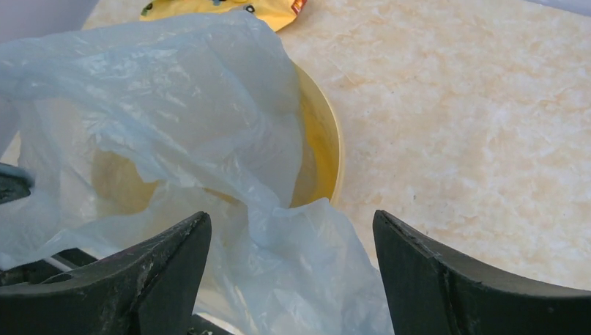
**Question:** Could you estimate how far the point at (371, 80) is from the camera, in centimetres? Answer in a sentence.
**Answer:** From where the picture was taken, the point at (371, 80) is about 54.8cm away.

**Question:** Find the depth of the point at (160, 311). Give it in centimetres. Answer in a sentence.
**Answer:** Looking through the camera, the point at (160, 311) is about 9.3cm away.

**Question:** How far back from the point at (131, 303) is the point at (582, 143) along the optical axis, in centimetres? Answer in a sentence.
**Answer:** The distance from the camera to the point at (582, 143) minus the distance to the point at (131, 303) comes out to 40.1cm.

